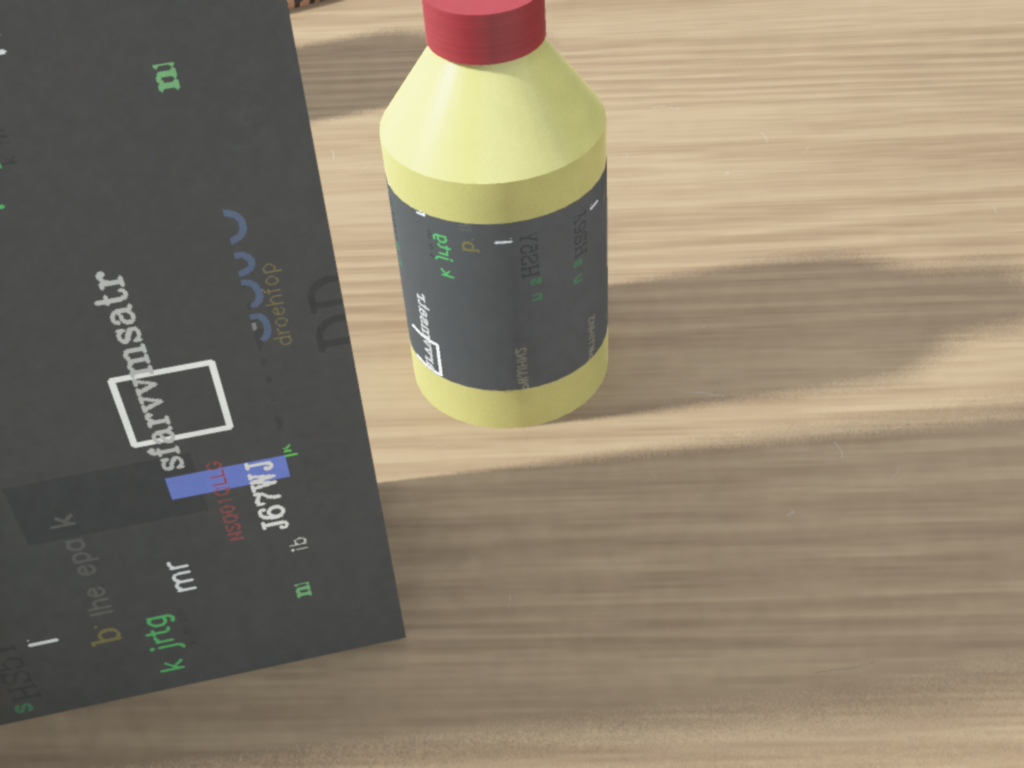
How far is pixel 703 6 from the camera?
1.824 feet

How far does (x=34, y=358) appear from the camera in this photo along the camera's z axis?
0.24 meters

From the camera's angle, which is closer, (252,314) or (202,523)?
(252,314)

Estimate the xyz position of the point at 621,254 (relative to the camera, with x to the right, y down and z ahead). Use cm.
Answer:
(3.7, -4.3, 42.9)

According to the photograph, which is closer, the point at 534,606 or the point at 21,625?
the point at 21,625

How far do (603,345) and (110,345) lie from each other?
0.17m

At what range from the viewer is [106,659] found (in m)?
0.30

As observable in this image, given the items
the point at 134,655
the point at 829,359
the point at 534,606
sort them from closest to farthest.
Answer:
the point at 134,655
the point at 534,606
the point at 829,359

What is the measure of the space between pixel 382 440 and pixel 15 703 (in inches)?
4.74

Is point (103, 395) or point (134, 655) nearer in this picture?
point (103, 395)

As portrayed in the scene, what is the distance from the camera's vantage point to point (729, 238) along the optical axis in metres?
0.43

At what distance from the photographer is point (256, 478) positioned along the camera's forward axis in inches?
10.65

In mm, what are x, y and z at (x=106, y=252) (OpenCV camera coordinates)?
(-72, -23, 226)

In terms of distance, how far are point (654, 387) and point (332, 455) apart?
136mm

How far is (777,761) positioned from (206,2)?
0.20 meters

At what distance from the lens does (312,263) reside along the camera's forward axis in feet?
0.78

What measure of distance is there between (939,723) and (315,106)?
0.34 m

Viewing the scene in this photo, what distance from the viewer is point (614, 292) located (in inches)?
16.31

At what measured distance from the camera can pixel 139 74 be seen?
0.21 meters

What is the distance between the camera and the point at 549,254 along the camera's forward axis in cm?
33.2

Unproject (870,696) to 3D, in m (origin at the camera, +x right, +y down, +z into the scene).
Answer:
(0.084, 0.073, 0.299)

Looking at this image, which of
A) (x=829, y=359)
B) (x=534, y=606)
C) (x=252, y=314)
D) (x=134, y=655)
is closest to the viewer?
(x=252, y=314)

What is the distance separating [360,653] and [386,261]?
6.29 inches
